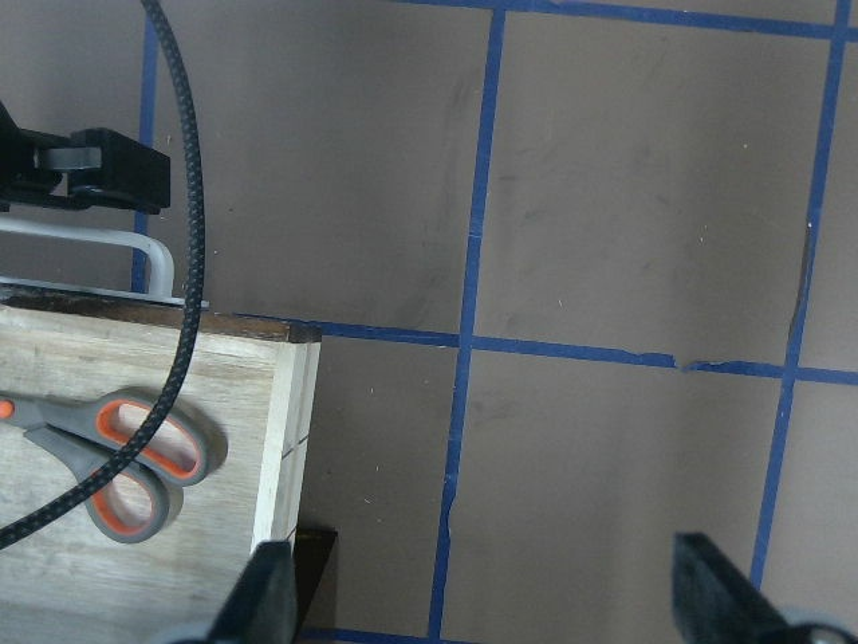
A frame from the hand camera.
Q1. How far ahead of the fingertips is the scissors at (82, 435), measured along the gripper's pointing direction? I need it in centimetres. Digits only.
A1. 17.9

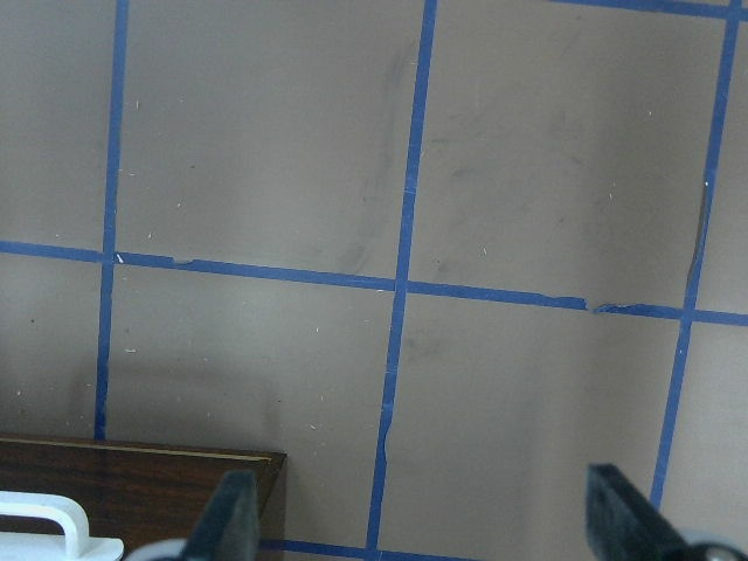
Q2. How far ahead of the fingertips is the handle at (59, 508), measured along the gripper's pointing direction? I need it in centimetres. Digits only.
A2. 12.8

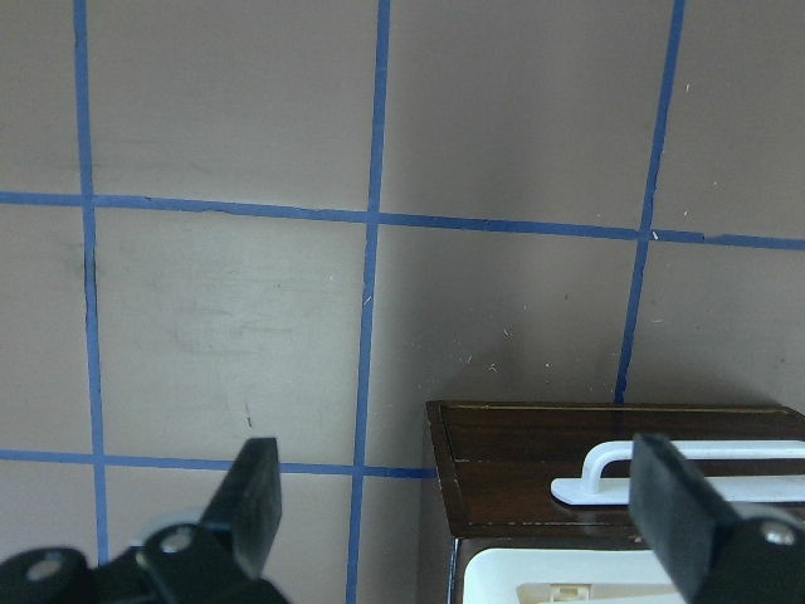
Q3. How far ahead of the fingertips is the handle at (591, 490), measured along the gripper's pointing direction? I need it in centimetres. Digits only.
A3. 20.2

